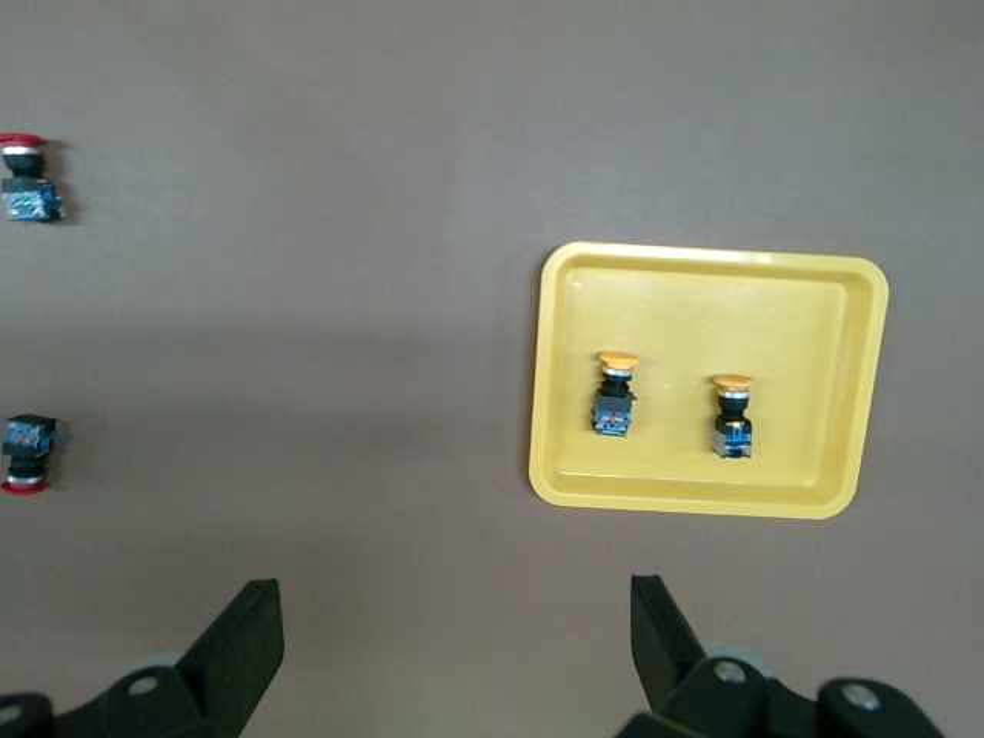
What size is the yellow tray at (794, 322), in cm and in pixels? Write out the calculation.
Actual size ≈ 33.3 cm
Edge pixels: (536, 371), (872, 391)
Size in pixels = sqrt((872 - 536)^2 + (391 - 371)^2) = 337 px
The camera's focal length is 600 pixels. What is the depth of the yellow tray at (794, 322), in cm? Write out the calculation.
Depth = focal length * actual size / size in pixels = 600 * 33.3 / 337 = 59.3 cm
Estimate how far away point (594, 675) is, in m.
0.67
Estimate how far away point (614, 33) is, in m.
0.55
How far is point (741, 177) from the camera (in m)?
0.57
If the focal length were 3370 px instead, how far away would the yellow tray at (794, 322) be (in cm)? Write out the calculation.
Depth = focal length * actual size / size in pixels = 3370 * 33.3 / 337 = 333.0 cm
